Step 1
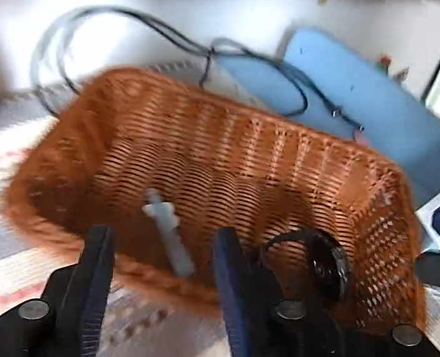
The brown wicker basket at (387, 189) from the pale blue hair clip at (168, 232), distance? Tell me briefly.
About 7.9 inches.

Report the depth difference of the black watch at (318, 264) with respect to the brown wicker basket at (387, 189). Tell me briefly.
Just about -2.4 inches.

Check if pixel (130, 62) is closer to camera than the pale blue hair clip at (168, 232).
No

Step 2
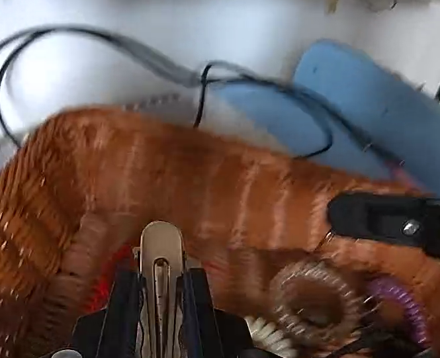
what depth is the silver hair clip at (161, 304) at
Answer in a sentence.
It's 4.8 inches away.

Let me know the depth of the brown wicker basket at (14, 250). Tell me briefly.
Around 6.7 inches.

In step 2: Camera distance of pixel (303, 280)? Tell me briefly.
About 8.8 inches.

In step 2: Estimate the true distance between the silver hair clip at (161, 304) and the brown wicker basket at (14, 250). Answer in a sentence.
The distance is about 3.5 inches.

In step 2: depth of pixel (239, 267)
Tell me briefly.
9.3 inches, roughly.

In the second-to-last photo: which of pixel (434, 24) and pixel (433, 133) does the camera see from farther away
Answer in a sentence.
Pixel (434, 24) is farther.

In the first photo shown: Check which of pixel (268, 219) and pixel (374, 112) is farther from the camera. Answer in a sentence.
Pixel (374, 112) is deeper.

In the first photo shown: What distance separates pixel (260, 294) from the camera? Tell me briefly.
Maybe 3.6 inches.

